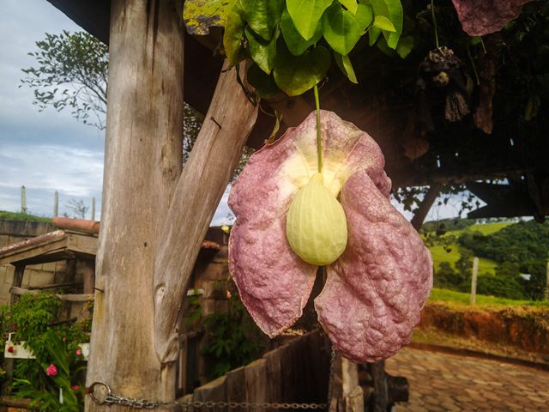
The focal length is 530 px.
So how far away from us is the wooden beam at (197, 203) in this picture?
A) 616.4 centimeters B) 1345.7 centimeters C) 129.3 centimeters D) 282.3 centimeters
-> C
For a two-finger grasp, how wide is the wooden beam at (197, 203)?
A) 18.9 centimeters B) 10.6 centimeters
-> B
